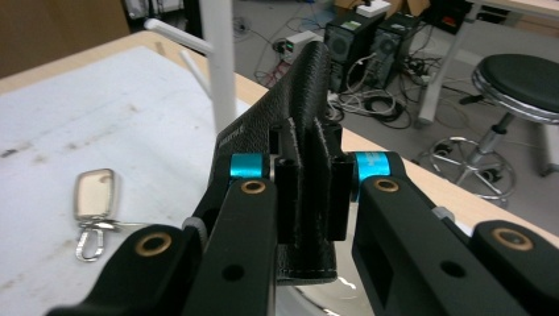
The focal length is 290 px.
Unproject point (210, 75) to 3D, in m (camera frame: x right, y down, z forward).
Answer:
(-0.052, -0.062, 0.218)

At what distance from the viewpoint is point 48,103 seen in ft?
1.430

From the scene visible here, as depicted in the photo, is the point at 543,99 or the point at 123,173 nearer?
the point at 123,173

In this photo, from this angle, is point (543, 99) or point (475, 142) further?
point (475, 142)

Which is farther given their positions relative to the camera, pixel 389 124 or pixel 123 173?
pixel 389 124

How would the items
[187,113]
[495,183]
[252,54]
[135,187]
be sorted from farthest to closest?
[252,54], [495,183], [187,113], [135,187]

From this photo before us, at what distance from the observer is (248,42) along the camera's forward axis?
1997 mm

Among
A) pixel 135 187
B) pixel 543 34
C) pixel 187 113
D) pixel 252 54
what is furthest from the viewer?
pixel 252 54

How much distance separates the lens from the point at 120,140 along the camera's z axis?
39.2 centimetres

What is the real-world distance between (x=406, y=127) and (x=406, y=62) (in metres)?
0.582

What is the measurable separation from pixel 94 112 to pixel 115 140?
0.256ft

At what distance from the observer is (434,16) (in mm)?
2318

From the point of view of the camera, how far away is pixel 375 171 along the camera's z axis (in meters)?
0.088

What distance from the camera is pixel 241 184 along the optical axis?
7.7 centimetres

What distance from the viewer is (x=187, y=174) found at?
1.179 ft

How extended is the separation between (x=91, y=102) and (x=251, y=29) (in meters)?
1.906

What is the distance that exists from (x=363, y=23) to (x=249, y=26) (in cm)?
100.9

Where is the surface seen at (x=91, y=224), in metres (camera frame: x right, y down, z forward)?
(-0.193, 0.069, 0.292)

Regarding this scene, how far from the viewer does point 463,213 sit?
14.10 inches

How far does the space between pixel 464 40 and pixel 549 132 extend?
603 millimetres

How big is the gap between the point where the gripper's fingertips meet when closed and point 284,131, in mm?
18

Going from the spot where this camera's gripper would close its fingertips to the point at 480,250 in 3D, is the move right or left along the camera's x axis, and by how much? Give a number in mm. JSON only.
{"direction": "right", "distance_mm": 33}

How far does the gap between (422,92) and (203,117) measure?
5.208 ft

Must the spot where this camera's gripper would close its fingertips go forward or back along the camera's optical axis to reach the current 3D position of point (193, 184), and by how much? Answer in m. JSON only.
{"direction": "forward", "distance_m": 0.236}

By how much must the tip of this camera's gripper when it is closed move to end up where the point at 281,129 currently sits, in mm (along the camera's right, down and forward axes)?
(-8, -18, 2)

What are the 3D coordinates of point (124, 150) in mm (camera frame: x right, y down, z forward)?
(-205, -9, 379)

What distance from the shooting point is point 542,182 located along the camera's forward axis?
124.7 cm
